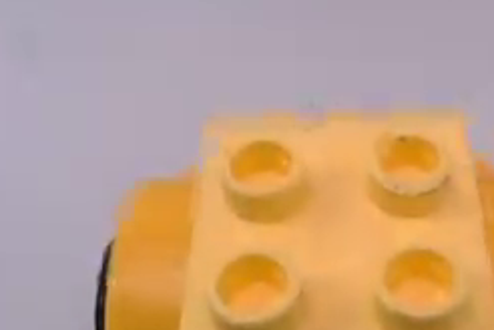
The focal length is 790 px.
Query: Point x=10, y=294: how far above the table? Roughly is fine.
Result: 0 cm
